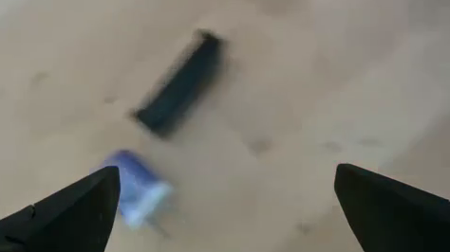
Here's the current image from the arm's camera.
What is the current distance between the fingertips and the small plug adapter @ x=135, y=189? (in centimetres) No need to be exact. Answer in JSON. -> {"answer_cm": 6}
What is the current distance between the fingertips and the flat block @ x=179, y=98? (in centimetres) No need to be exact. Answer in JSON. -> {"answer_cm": 6}
